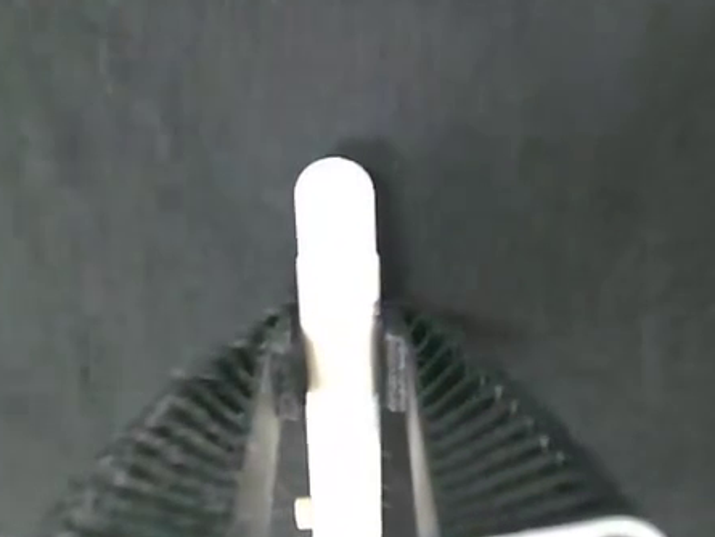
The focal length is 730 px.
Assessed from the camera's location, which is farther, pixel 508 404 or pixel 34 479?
pixel 34 479

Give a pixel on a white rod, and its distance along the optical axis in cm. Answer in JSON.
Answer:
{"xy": [336, 214], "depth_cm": 11.7}

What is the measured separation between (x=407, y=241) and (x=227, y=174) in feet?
0.10

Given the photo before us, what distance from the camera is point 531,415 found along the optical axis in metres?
0.10

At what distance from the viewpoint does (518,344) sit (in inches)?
4.99

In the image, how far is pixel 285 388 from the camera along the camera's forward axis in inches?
4.56

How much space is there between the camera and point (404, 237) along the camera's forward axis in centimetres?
11.9

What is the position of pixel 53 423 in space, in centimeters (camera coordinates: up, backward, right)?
(-2.9, -14.2, -5.7)

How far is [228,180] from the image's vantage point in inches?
4.58

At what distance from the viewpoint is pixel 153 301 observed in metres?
0.13

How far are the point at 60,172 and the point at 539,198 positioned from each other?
0.252 feet

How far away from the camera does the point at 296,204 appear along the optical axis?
0.12 m

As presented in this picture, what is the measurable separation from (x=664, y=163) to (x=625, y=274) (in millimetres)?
20

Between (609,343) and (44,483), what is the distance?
112 mm

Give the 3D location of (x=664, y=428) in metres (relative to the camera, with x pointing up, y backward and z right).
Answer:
(-0.029, -0.133, 0.056)

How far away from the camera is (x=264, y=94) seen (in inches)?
4.31

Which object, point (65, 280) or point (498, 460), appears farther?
point (65, 280)
